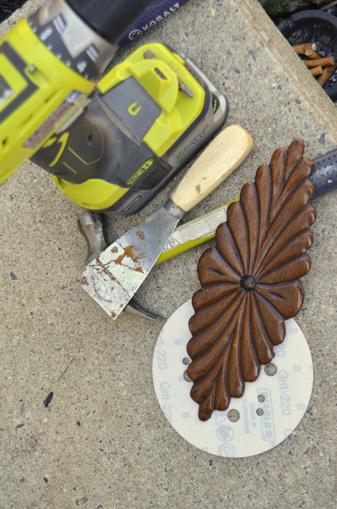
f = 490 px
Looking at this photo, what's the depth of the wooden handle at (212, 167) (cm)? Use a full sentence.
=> The z-distance from the camera to the wooden handle at (212, 167) is 37.7 cm.
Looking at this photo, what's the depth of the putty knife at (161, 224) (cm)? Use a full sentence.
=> The z-distance from the camera to the putty knife at (161, 224) is 38.8 cm.
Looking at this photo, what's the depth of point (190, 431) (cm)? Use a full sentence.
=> The z-distance from the camera to point (190, 431) is 39.6 cm.
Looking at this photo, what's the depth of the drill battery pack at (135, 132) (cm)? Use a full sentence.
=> The z-distance from the camera to the drill battery pack at (135, 132) is 35.6 cm.
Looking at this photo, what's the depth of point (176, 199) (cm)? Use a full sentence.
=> The z-distance from the camera to point (176, 199) is 38.1 cm.
